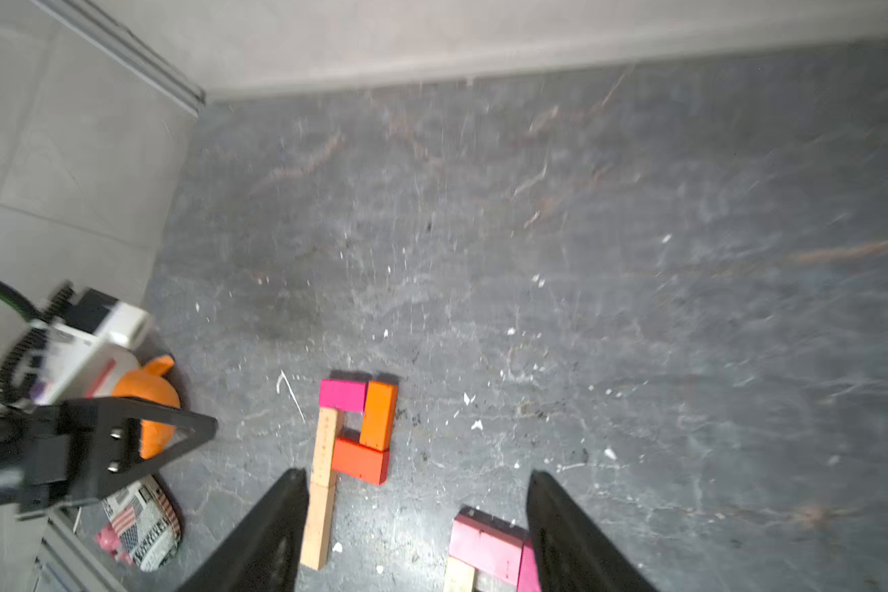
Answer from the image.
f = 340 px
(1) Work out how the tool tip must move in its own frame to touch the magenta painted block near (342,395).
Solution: 3.5 inches left, 7.0 inches down, 8.9 inches forward
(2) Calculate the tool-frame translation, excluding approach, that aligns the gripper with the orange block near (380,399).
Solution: 1.8 inches left, 6.6 inches down
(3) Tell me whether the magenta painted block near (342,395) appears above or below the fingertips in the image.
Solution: above
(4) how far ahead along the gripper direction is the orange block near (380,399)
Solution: ~8.3 inches
